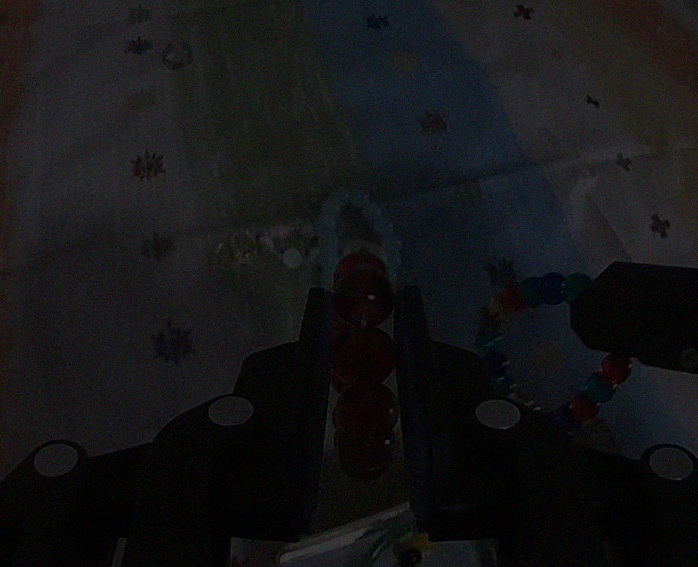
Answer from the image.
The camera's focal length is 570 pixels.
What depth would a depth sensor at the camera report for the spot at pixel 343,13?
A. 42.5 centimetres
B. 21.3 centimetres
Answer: A
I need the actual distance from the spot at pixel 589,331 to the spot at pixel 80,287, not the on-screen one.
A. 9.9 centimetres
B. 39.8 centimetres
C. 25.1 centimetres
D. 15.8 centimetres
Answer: C
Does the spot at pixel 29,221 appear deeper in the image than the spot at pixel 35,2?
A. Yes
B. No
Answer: B
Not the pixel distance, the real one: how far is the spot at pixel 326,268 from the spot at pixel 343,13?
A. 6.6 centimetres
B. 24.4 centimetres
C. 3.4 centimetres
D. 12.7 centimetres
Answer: B
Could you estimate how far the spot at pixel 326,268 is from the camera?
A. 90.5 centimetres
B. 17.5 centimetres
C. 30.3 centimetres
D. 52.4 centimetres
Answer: C
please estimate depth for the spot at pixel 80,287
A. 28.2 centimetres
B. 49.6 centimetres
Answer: A
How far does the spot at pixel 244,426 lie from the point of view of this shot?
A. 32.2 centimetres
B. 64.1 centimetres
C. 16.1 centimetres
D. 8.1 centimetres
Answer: D
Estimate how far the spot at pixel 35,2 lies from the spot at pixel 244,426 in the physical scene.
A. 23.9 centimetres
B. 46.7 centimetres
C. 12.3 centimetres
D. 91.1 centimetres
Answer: B
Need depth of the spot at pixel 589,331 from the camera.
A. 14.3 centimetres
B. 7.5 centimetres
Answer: A
